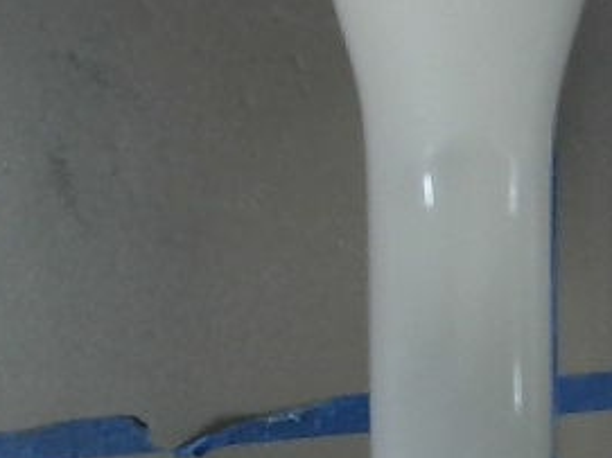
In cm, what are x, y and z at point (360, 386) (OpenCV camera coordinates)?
(1.2, 3.4, 22.6)

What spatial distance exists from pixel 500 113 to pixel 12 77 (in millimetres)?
107

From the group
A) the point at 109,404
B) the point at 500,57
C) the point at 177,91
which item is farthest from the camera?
the point at 109,404

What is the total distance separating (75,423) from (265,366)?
4.2 cm

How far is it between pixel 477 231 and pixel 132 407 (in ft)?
0.392

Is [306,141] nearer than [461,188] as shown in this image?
No

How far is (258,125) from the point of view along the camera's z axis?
0.203 metres

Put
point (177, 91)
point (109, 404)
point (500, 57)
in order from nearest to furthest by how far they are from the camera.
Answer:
point (500, 57) < point (177, 91) < point (109, 404)

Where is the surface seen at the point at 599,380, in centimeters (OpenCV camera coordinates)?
(6.4, 3.3, 22.7)

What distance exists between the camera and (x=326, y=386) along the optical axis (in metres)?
0.226

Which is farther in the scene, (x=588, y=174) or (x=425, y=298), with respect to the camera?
(x=588, y=174)

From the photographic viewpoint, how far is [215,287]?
0.216 meters

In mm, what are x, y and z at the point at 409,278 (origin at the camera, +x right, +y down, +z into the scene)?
(13, 6, 132)

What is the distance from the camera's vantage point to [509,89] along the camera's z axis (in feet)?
0.418

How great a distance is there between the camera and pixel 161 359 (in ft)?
0.730

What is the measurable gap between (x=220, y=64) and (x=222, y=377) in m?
0.068

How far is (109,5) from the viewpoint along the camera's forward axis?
0.194 metres

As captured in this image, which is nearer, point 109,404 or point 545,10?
point 545,10

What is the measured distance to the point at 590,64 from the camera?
7.85 inches

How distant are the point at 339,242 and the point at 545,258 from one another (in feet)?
0.272

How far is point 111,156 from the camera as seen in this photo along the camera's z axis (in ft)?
0.673

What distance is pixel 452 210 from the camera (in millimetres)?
129
